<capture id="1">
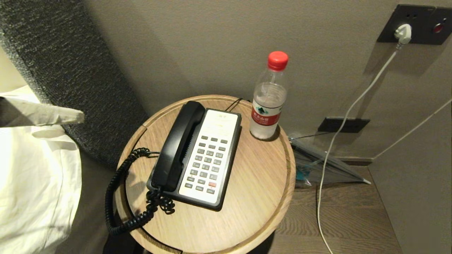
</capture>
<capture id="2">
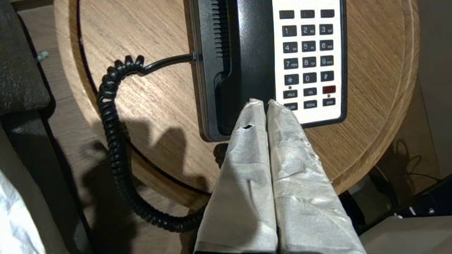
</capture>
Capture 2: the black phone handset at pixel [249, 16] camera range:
29.0 cm
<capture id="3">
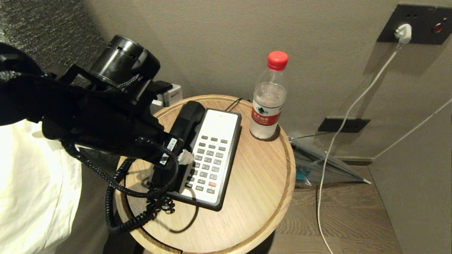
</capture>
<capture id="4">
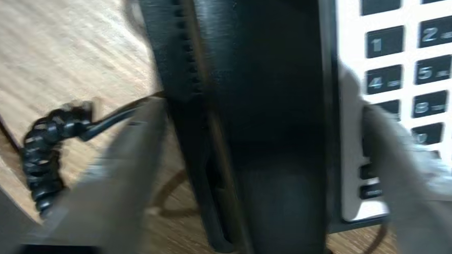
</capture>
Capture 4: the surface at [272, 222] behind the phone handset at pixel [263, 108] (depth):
2.1 cm
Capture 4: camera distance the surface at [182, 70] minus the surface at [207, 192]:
-2.8 cm
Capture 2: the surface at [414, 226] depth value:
45.8 cm
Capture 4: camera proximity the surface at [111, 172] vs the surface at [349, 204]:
the surface at [111, 172]
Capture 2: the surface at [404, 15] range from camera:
40.3 cm
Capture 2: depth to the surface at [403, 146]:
111.4 cm
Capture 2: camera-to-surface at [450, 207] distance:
55.7 cm
